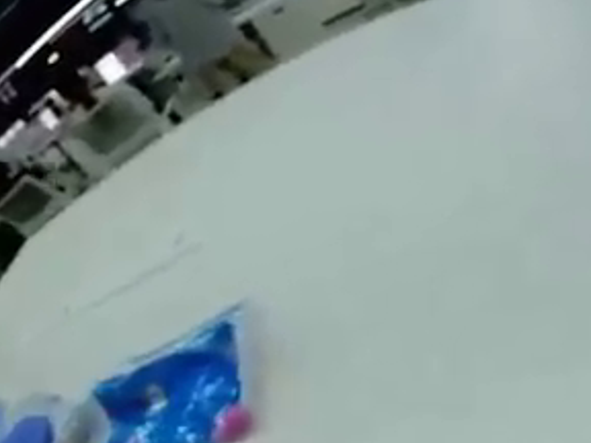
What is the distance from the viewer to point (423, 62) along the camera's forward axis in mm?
553

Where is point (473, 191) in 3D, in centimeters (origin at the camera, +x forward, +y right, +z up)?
(30.6, 13.2, 2.9)

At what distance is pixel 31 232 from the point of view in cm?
266.5

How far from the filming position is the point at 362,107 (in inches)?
20.54

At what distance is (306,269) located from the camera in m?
0.33

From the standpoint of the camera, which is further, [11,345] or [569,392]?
[11,345]

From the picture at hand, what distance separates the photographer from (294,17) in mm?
2861

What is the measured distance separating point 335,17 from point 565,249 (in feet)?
10.16

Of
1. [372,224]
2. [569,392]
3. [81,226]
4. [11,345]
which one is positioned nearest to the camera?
[569,392]

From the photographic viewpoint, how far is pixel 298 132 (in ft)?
1.83

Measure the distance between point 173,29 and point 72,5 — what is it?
2.59m

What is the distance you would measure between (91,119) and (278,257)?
232.8cm

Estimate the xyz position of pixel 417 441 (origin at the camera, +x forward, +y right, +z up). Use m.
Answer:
(0.182, 0.062, -0.099)

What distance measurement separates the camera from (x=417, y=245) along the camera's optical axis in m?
0.29

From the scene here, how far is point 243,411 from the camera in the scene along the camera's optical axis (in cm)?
23.5

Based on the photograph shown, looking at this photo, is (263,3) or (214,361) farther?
(263,3)

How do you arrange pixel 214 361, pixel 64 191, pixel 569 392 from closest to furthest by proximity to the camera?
pixel 569 392 → pixel 214 361 → pixel 64 191

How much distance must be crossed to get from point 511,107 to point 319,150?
21.5 cm

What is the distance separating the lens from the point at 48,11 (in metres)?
3.93

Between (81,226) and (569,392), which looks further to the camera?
(81,226)

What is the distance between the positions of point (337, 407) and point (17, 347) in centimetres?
55.6

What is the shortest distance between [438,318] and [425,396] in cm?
5.0

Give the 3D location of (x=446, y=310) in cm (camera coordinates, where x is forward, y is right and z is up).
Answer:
(23.7, 8.8, -4.6)
